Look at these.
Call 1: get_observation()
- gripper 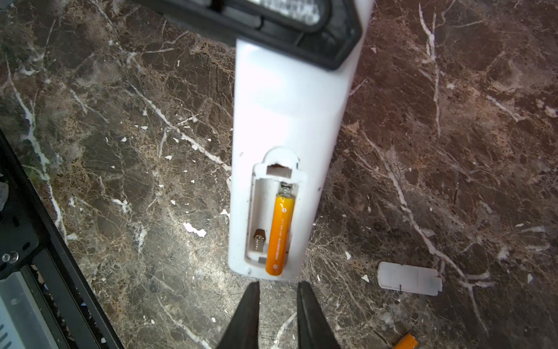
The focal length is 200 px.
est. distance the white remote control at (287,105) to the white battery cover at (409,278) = 22.5 cm.
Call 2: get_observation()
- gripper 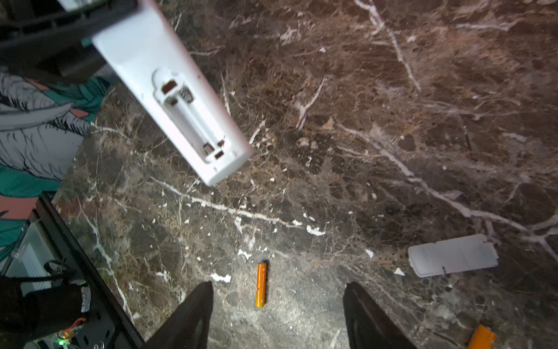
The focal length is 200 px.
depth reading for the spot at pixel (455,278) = 17.0 cm.
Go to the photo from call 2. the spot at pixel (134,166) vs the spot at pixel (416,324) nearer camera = The spot at pixel (416,324).
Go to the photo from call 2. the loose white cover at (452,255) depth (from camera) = 17.1 cm.
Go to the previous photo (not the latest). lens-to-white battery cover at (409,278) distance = 20.8 cm.
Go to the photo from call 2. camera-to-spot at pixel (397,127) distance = 21.1 cm.
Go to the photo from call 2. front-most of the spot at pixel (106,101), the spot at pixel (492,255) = The spot at pixel (492,255).
